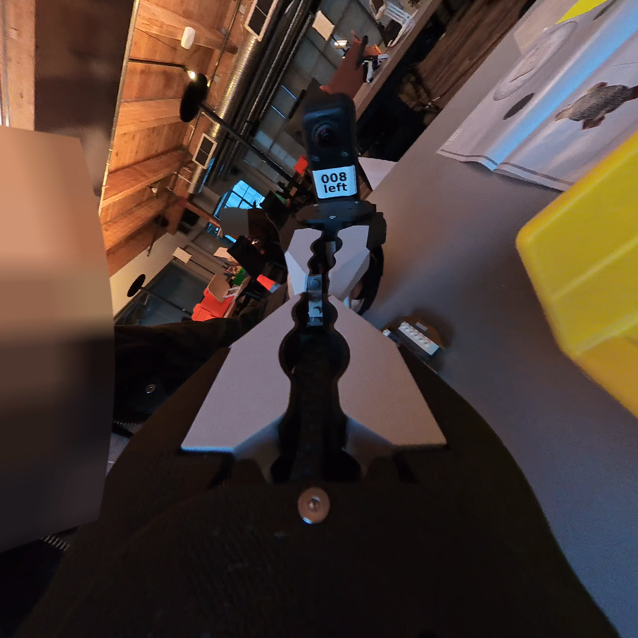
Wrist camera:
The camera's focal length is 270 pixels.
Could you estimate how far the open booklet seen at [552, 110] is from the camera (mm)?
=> Approx. 259 mm.
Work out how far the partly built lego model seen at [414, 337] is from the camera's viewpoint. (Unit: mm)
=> Approx. 237 mm.
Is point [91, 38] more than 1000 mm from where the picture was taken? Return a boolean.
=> True
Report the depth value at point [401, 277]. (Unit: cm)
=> Approx. 32.8 cm.
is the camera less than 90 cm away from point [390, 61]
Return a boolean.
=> False
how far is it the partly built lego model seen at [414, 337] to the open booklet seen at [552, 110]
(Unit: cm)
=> Approx. 26.0 cm.
